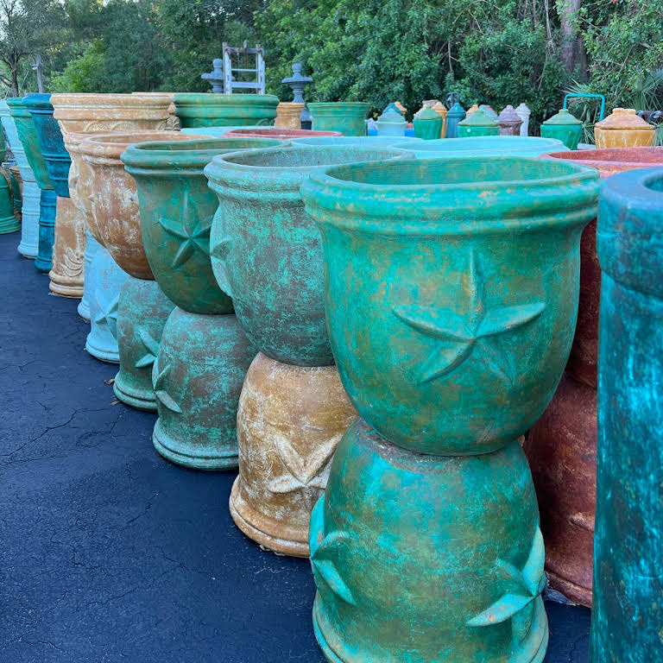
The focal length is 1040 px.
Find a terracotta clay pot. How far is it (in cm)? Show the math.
Pixel: (285, 449)
Opposite edges: (269, 547), (299, 366)
Apparent size = √((299 - 269)² + (547 - 366)²) = 183 px
Physical size ≈ 55.5 cm
Depth = focal length · physical size / apparent size = 1040 · 55.5 / 183 = 315.4 cm
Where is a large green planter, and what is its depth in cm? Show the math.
Pixel: (275, 247)
Opposite edges: (272, 148), (279, 361)
Apparent size = √((279 - 272)² + (361 - 148)²) = 213 px
Physical size ≈ 59.7 cm
Depth = focal length · physical size / apparent size = 1040 · 59.7 / 213 = 291.5 cm
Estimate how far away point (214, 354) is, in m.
3.554
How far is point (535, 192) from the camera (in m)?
2.296
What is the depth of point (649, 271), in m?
1.671
